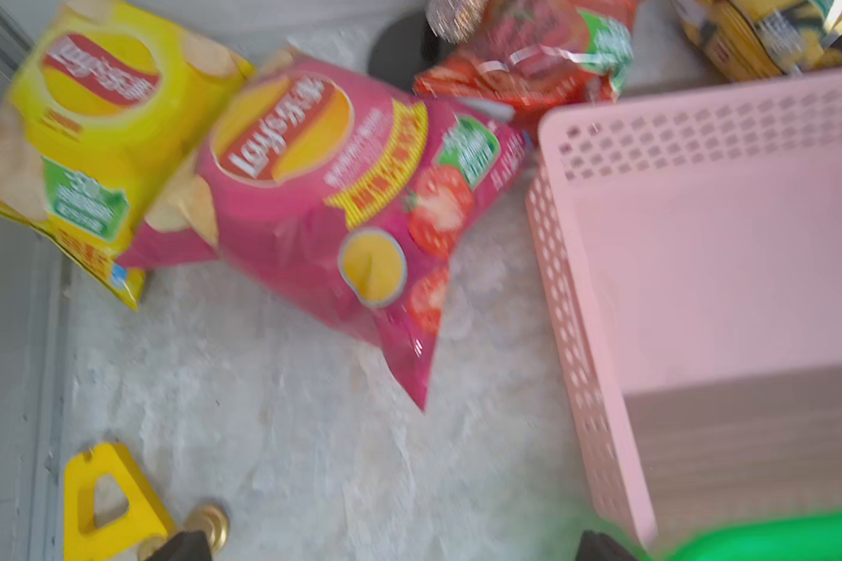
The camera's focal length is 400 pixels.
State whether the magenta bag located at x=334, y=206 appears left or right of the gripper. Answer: left
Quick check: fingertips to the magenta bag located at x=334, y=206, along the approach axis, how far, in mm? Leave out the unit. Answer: 160
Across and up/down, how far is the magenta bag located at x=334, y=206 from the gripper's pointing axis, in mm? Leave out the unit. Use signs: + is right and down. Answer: (-35, -39)
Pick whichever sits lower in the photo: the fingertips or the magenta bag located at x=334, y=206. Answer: the fingertips
